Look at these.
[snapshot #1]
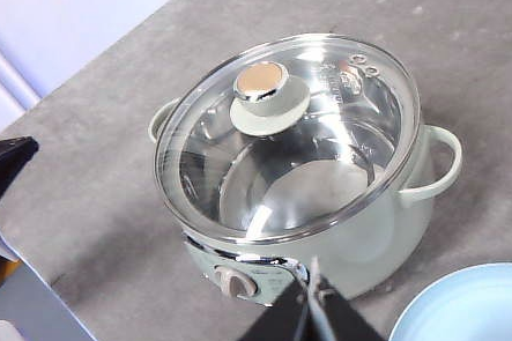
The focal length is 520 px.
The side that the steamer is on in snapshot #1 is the right.
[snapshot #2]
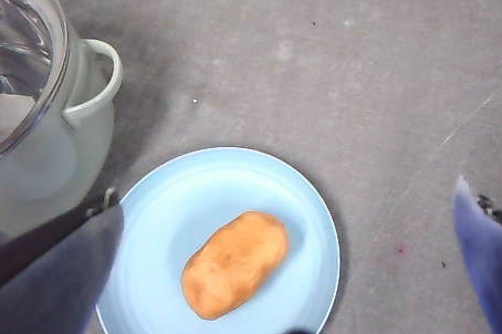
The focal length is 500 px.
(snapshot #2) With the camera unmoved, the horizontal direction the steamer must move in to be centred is right.
